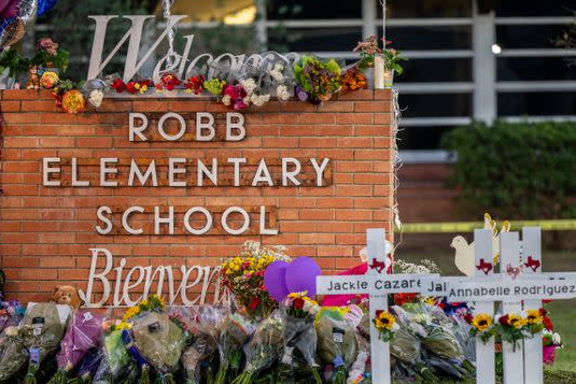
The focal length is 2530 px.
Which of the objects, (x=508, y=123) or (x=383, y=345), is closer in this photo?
(x=383, y=345)

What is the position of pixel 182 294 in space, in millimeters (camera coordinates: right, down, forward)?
(-821, 796, 19707)

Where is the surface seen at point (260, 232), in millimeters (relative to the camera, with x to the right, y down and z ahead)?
(-217, 317, 19596)

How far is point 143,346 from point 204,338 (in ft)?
1.98

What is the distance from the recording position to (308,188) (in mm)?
19595

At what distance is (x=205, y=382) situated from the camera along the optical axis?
17.3 metres

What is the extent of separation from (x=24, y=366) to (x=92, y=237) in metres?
2.42

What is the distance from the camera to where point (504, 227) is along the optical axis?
51.3 ft

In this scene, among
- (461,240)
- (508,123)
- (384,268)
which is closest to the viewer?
(384,268)

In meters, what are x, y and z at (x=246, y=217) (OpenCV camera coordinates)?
(-0.33, 0.20, 19.61)

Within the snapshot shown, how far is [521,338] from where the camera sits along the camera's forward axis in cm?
1455

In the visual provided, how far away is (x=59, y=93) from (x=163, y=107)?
0.81 m

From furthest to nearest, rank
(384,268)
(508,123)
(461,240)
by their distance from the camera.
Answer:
1. (508,123)
2. (461,240)
3. (384,268)

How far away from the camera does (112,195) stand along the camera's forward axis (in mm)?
19729

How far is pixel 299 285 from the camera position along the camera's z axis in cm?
1759

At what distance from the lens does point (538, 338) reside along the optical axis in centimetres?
1546

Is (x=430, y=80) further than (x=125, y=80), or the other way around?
(x=430, y=80)

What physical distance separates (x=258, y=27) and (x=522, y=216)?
587 centimetres

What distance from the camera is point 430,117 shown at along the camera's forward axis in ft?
137

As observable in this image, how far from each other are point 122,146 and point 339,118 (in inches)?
67.4

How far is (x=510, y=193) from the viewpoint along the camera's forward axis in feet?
124

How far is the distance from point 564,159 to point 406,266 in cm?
1882
